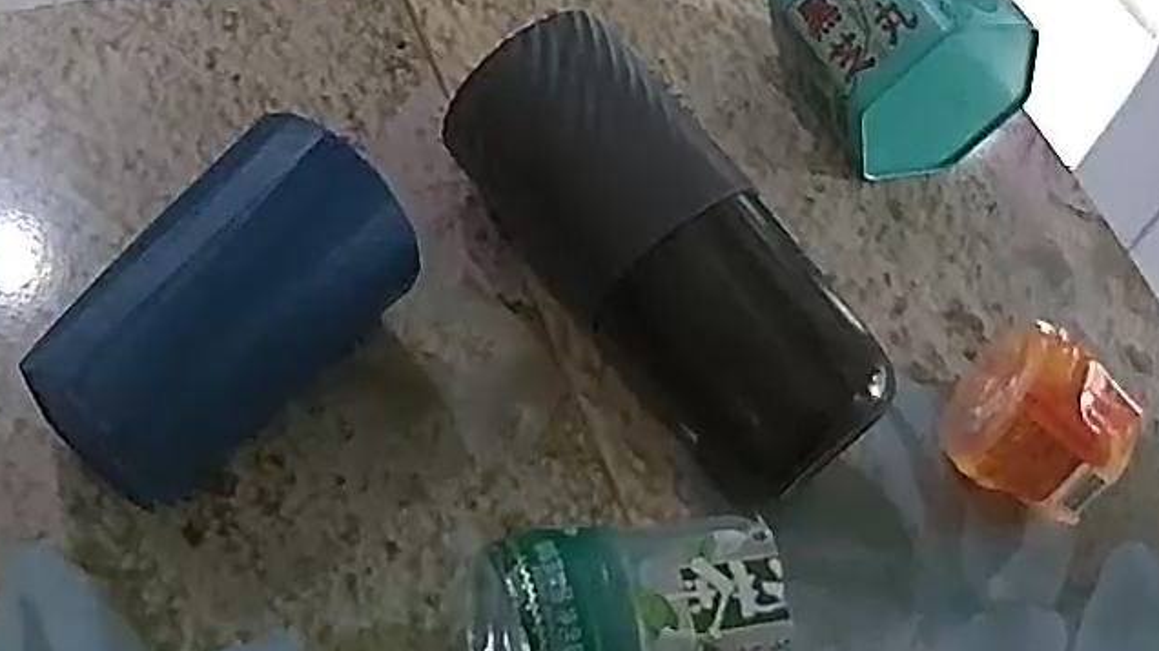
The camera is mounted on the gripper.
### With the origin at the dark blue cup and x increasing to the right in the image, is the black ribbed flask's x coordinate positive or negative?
Positive

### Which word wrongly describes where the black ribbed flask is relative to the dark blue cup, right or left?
Left

